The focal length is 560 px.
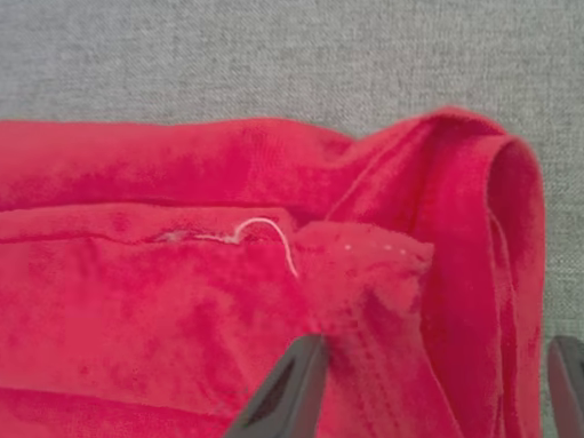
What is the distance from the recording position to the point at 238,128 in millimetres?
149

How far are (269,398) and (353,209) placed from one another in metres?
0.048

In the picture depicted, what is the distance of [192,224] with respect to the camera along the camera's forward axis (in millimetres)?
142

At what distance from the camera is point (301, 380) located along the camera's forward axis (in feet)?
0.305

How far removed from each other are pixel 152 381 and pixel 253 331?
29mm

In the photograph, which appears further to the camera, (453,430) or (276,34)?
(276,34)

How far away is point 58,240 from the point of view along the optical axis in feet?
0.504

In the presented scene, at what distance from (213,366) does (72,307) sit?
3.8cm

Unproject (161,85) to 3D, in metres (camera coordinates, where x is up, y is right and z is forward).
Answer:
(0.037, -0.035, 0.180)

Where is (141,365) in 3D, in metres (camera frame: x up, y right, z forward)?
(-0.035, -0.035, 0.142)

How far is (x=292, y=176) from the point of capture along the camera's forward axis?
14.0cm

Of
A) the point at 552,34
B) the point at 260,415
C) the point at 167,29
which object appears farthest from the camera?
the point at 167,29

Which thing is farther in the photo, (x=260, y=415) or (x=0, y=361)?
(x=0, y=361)

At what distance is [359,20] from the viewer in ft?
0.538

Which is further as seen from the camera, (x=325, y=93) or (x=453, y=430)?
(x=325, y=93)

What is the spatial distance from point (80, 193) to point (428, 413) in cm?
10.2

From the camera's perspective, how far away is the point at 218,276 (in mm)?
138

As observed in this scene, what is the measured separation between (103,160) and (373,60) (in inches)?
2.89

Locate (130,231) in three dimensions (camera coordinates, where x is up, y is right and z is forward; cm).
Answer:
(-0.4, -3.7, 14.7)

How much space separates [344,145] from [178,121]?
54 mm

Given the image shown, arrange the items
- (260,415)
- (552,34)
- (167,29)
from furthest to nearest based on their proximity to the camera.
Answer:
(167,29), (552,34), (260,415)

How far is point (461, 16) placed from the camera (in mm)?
154

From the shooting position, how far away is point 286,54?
0.553 feet
